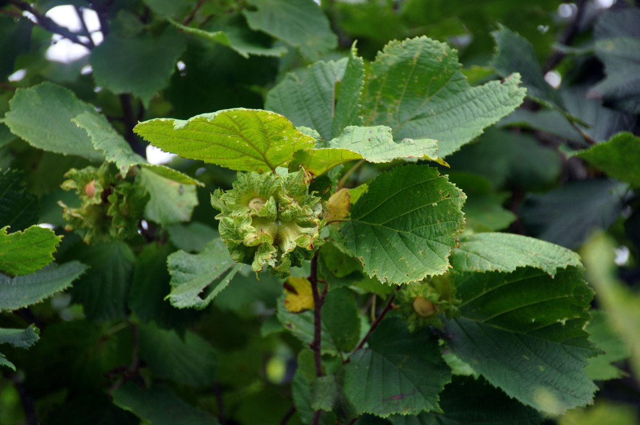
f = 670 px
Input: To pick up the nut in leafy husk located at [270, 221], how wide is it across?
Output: 50 millimetres
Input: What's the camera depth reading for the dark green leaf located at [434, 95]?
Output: 367 millimetres
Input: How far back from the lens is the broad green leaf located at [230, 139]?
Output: 292 millimetres
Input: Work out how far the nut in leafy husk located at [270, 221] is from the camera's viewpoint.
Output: 282 millimetres
